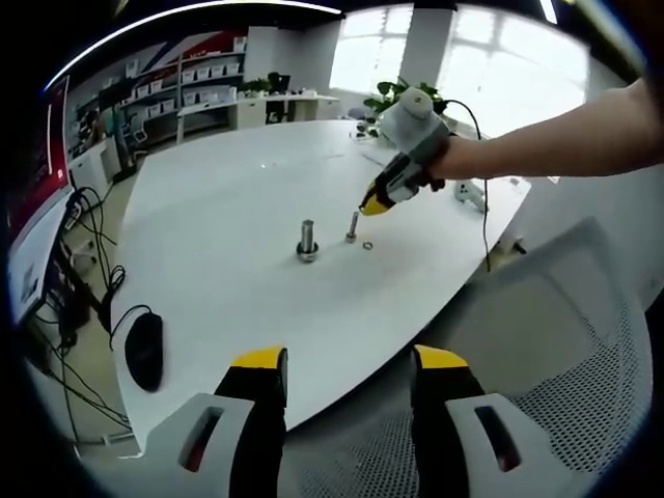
[request] does pixel (176,241) sit closer to the lens than pixel (497,113) does
Write 1 for yes and 0 for no.
[reply] 1
[request] does pixel (522,234) sit closer to the lens than pixel (378,169) does
Write 1 for yes and 0 for no.
[reply] 0
[request] does pixel (181,249) sit closer to the lens than pixel (250,119) does
Write 1 for yes and 0 for no.
[reply] 1
[request] In the actual world, pixel (176,241) is how far from pixel (273,135), in mm?
[reply] 721
